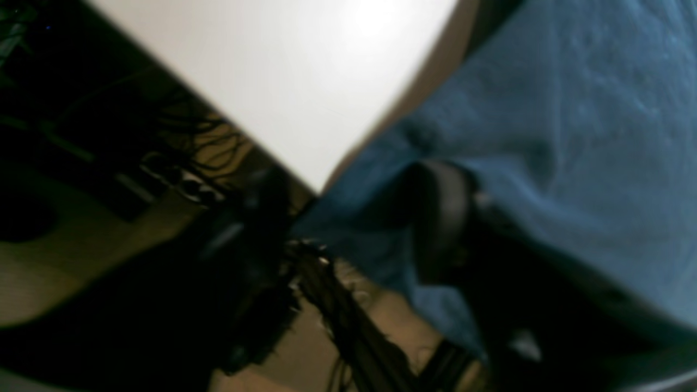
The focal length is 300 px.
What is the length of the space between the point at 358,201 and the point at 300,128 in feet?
0.094

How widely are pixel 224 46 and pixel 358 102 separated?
0.134 feet

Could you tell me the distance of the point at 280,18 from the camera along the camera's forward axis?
0.082m

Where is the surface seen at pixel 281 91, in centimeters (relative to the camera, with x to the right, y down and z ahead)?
(-2.1, -3.2, 8.7)

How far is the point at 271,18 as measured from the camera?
81 millimetres

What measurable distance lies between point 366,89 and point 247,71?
0.036 m

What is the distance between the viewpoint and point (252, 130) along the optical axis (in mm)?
87

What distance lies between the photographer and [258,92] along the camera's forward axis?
85 mm

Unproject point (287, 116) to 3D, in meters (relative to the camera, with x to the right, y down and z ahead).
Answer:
(-0.020, -0.025, 0.089)

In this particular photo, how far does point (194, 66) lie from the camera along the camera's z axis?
0.078 meters

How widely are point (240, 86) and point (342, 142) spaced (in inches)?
1.33

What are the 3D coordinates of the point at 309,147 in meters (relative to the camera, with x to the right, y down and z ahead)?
(-0.014, -0.016, 0.093)

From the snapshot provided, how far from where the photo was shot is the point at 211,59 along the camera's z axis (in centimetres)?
7.9

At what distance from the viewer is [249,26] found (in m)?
0.080

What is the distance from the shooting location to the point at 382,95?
0.320 ft

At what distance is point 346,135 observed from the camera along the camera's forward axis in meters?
0.096
